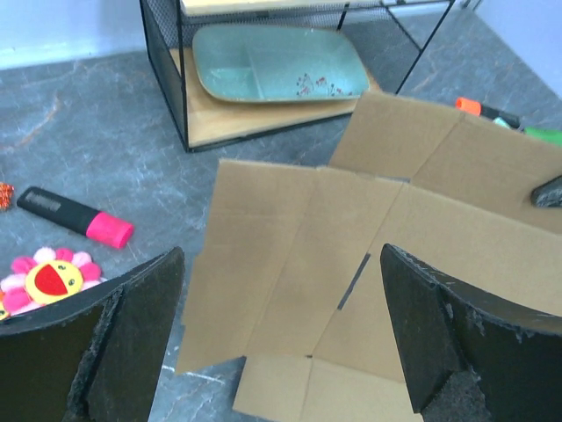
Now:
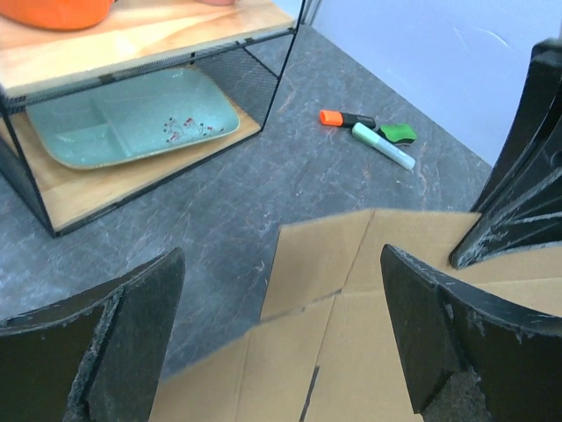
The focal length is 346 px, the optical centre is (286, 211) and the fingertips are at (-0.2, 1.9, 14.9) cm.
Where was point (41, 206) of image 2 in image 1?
[185, 124]
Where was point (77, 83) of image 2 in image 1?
[237, 14]
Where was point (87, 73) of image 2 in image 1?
[248, 5]
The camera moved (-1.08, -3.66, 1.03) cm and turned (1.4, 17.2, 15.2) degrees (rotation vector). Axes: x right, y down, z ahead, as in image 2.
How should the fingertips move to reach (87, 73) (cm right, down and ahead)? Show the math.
Same point in image 1: (248, 5)
Lens distortion: small
Corrected for the turn = (248, 5) rotated by (-1.4, -17.2, -15.2) degrees = (79, 28)
Shift in y = 28 - 73 = -45 px
Pixels from centre = 28 - 211 = -183 px
Depth = (focal length · move down - pixels from centre · move ahead) / shift = (346 · (-3.66) - (-183) · 1.03) / (-45) = (-1266.36 - (-188.49)) / (-45) = -1077.87 / (-45) = 24.0 cm
Right of the camera ≈ -14.0 cm
Down from the camera ≈ -9.8 cm
From the fingertips = (right, down, depth) - fingertips = (-14.0, -9.8, 24.0) - (-0.2, 1.9, 14.9) = (-13.8, -11.7, 9.1) cm
Would closing now pinch that exact spot? no
